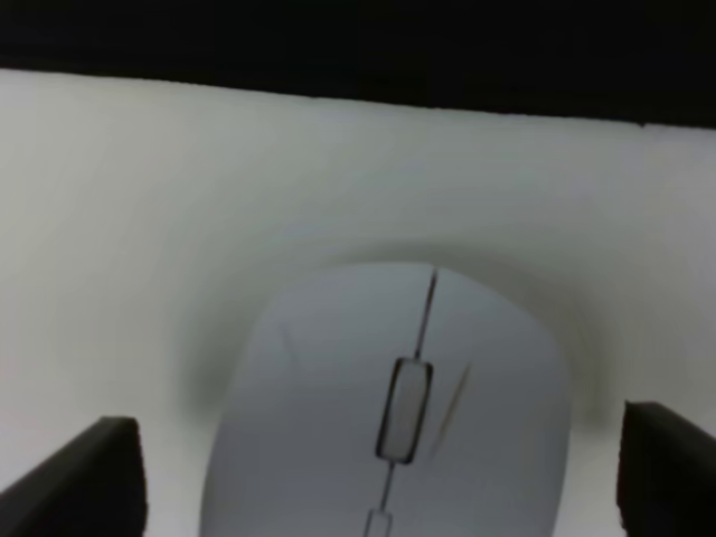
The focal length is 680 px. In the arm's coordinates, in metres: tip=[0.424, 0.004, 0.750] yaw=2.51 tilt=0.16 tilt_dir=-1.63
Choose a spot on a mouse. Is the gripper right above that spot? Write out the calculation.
Mouse: at (392, 431)
Going straight down, the gripper lands at: (375, 421)
Gap right in the image ≈ 0.003 m
Gap up in the image ≈ -0.002 m
Image right, in the arm's axes = (cos(yaw), sin(yaw)) = (cos(2.51), sin(2.51)) = (-0.807, 0.590)
Image up, in the arm's axes = (-sin(yaw), cos(yaw)) = (-0.590, -0.807)
Move = gap right × image right + gap up × image up = 0.003 × (-0.807, 0.590) + (-0.002) × (-0.590, -0.807) = (-0.001, 0.003) m
New position = tip + move = (0.424, 0.004) + (-0.001, 0.003) = (0.423, 0.007) m
Distance to move = √((-0.001)² + 0.003²) = 0.003 m
Lined up (within 0.02 m)? 0.003 < 0.02, so yes
